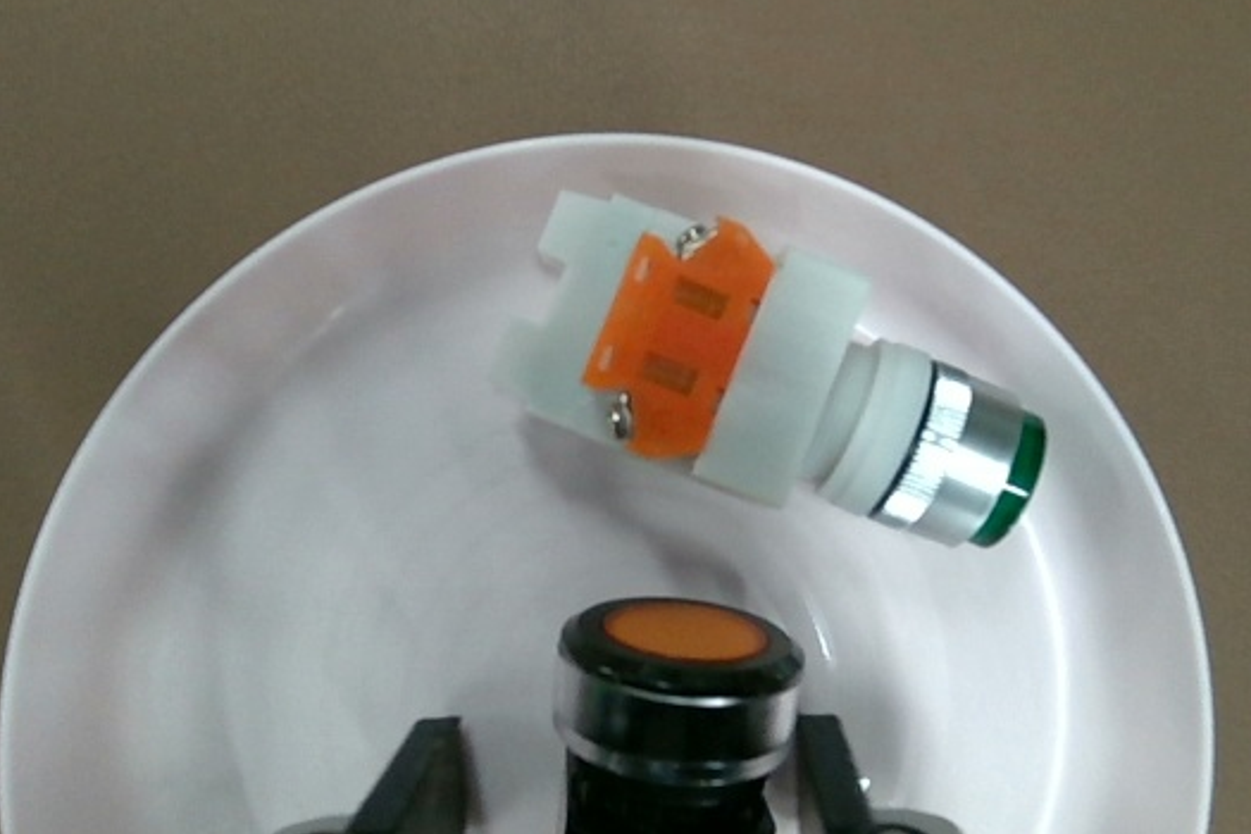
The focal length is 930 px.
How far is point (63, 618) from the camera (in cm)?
14.2
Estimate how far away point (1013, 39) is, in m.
0.17
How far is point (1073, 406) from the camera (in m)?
0.15
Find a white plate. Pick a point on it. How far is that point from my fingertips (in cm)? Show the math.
Where the fingertips would meet: pixel (626, 759), depth ~ 16.4 cm
White plate: pixel (313, 544), depth ~ 15.4 cm
Forward = object depth - fingertip depth = 15.4 - 16.4 = -1.0 cm
Right of the fingertips ~ -5.2 cm
Down from the fingertips ~ -3.9 cm
Distance = sqrt(forward**2 + right**2 + down**2) = sqrt((-1.0)**2 + (-5.2)**2 + (-3.9)**2) = 6.6 cm
